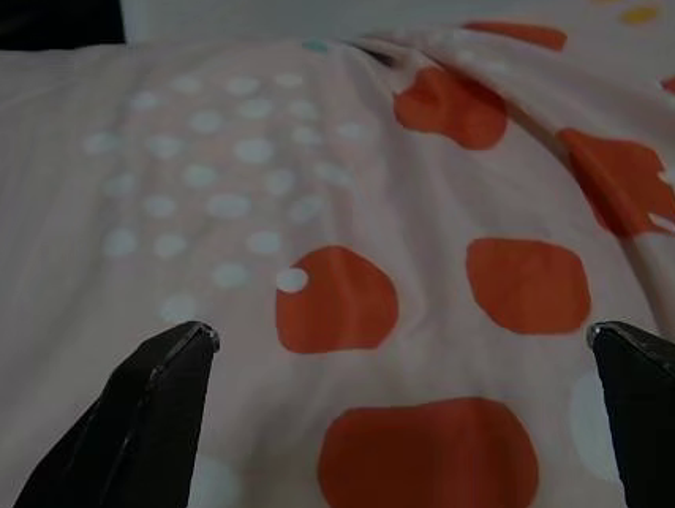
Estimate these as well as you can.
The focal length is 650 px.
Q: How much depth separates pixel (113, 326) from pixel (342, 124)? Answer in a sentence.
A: It's 42 millimetres deeper.
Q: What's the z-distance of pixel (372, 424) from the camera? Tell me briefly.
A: Around 217 millimetres.
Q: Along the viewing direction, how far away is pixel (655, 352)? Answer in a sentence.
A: It's 92 millimetres away.
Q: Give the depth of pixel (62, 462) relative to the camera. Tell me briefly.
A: 74 millimetres.
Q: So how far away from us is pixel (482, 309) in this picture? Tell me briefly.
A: Roughly 232 millimetres.
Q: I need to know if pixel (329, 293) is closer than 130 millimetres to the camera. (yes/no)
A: No
